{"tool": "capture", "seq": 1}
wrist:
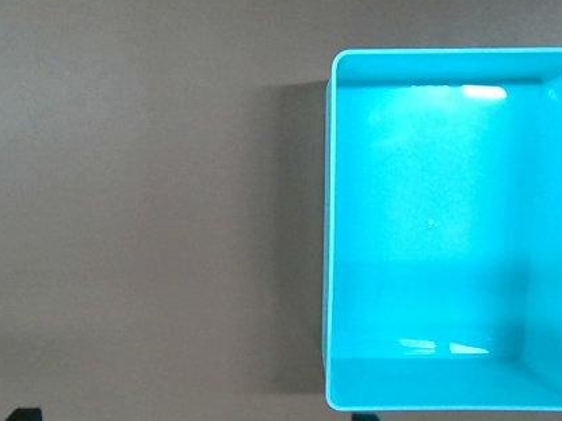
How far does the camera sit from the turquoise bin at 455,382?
53.8 cm
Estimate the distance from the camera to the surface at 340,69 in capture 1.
48.0 cm
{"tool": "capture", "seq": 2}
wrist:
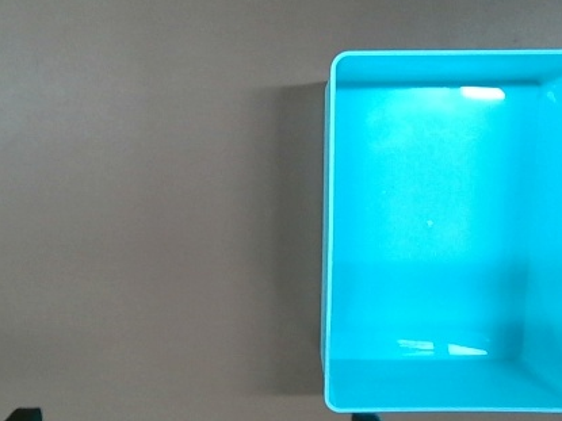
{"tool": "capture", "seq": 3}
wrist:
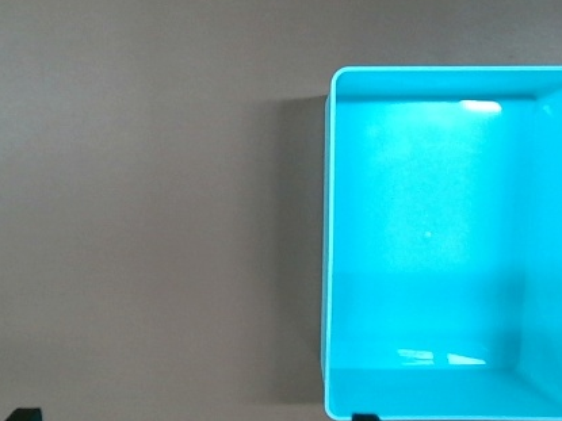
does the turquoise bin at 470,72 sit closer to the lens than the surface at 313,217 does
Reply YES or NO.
YES
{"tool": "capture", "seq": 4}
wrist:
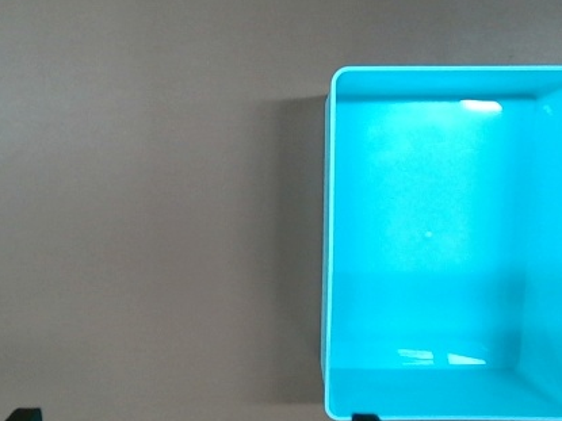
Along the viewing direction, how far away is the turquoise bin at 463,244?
58.4 cm
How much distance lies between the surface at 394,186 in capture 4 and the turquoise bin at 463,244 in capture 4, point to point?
10.0 cm
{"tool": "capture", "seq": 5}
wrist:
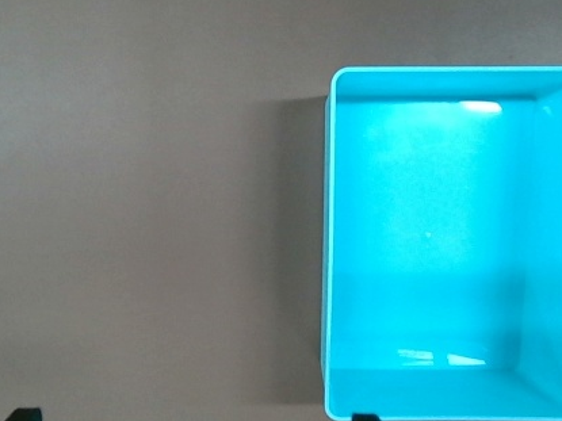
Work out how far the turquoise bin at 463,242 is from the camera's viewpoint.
58.4 cm
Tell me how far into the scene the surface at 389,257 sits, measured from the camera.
58.1 cm
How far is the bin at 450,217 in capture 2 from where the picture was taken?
57.3 cm
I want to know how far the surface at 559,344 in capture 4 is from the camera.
53.4 cm
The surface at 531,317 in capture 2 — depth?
57.9 cm
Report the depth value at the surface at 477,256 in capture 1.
58.0 cm
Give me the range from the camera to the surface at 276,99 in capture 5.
55.6 cm
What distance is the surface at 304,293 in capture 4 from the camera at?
57.9 cm
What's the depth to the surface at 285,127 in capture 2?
55.1 cm
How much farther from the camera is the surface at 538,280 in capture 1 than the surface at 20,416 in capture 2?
43.5 cm
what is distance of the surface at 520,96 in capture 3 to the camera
56.9 cm
